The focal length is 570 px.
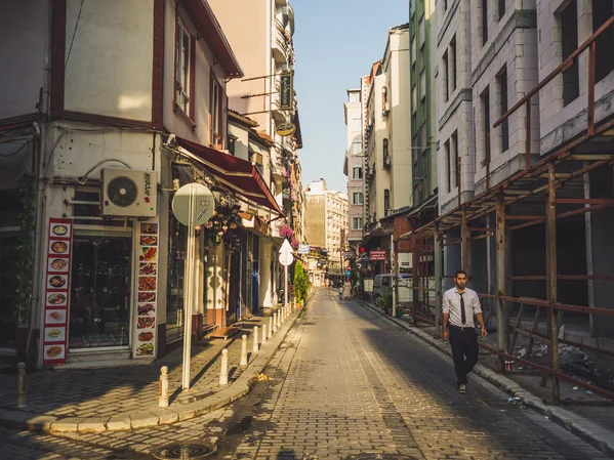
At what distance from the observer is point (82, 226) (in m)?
10.9

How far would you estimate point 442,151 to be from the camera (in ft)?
75.0

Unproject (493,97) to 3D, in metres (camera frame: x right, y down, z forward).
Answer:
(5.57, -3.95, 16.91)

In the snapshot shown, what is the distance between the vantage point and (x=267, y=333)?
58.1 feet

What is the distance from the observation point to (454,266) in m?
20.8

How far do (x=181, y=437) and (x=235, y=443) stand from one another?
0.66 metres

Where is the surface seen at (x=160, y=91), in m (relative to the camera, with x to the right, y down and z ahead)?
(-3.01, -2.84, 11.61)

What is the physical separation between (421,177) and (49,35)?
1041 inches

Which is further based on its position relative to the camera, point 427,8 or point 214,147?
point 427,8

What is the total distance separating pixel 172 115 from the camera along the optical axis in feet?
41.3

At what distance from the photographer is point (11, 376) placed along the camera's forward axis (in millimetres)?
9667

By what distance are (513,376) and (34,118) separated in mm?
10110

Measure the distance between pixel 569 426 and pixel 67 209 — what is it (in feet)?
29.8

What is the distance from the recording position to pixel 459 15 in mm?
19974

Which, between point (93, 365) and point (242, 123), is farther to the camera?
point (242, 123)

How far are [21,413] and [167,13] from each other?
858cm

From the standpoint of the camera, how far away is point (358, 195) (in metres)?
79.6

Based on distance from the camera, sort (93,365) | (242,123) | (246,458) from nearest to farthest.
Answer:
(246,458), (93,365), (242,123)

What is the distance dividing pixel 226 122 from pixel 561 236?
11575 millimetres

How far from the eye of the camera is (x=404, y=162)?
42.6 meters

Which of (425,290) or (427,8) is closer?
(425,290)

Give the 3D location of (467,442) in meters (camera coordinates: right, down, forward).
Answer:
(1.75, 2.31, 6.16)

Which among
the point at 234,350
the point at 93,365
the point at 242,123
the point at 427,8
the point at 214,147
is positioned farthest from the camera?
the point at 427,8
